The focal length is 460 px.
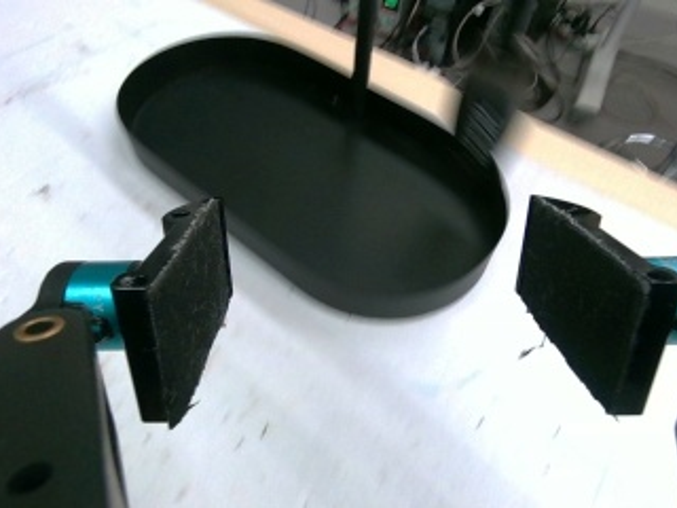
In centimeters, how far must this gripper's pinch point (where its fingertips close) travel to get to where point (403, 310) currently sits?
14.4

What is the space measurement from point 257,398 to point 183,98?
0.852 ft

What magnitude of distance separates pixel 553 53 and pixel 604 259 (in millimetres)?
1898

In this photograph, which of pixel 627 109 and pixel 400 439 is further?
pixel 627 109

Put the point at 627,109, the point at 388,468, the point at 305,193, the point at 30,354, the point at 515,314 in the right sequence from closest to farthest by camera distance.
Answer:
the point at 30,354 → the point at 388,468 → the point at 515,314 → the point at 305,193 → the point at 627,109

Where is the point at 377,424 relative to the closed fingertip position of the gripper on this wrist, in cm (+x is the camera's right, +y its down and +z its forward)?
(1.1, 7.8, 11.5)

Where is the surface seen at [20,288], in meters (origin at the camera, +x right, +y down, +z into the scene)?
(-0.185, 0.020, 0.266)

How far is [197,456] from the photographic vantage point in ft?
0.71

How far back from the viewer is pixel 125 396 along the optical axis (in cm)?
23.1

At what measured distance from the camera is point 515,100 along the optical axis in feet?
0.78

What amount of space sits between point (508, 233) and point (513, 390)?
10.8 centimetres

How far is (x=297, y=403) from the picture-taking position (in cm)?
23.2

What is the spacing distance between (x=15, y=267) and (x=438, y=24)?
1.54 m

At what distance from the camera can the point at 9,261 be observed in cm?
27.7

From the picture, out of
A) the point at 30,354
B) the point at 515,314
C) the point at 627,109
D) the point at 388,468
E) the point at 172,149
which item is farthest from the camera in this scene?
the point at 627,109

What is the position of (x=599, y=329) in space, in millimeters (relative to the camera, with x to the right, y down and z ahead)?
(49, 14, 85)

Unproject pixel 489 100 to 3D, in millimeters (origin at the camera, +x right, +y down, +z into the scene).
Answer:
(78, -79, 237)

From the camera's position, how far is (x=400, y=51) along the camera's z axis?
1590mm

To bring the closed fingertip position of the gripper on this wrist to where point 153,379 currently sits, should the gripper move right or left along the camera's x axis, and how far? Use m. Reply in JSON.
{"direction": "left", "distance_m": 0.040}

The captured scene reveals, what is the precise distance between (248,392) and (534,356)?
0.15 m

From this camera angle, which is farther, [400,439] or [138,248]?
[138,248]

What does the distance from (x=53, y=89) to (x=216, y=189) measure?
0.19 m

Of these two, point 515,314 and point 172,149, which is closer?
point 515,314

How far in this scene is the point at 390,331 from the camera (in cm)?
25.8

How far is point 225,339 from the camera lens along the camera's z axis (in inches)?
9.91

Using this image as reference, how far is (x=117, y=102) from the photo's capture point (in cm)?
32.2

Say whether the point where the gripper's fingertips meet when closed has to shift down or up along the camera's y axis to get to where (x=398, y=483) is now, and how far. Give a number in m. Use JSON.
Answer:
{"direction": "down", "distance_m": 0.100}
